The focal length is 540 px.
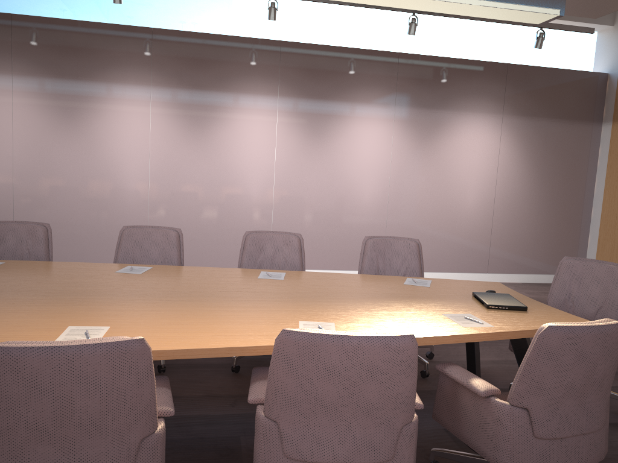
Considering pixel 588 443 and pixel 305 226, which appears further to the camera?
pixel 305 226

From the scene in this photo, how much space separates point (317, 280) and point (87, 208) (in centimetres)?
416

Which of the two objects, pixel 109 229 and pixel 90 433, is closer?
pixel 90 433

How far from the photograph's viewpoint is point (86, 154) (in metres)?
6.47

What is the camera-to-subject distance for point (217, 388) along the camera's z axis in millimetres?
3532

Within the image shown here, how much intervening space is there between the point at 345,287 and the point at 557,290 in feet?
5.27

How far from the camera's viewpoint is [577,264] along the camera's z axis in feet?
12.3

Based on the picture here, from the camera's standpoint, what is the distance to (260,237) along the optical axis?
4.25 meters

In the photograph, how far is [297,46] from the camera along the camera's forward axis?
6.75 metres

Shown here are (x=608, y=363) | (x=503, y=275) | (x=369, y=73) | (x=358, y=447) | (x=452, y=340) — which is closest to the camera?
(x=358, y=447)

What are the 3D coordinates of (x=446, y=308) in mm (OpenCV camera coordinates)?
(761, 428, 2952)

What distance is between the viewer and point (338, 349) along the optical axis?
1.74 meters

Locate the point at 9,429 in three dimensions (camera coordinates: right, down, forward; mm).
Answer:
(-856, 568, 1532)

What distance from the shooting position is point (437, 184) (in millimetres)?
7317

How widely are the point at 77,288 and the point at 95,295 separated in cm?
20

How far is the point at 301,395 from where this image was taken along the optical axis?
1.81 meters

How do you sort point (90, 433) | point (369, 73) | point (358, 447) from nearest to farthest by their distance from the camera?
point (90, 433), point (358, 447), point (369, 73)

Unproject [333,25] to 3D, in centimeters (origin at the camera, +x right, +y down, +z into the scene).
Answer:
(33, -275, 712)

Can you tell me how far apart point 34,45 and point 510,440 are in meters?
6.45

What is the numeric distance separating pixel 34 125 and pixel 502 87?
236 inches

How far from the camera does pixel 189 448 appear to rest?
9.12ft

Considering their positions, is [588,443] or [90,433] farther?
[588,443]

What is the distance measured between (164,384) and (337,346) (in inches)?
29.7
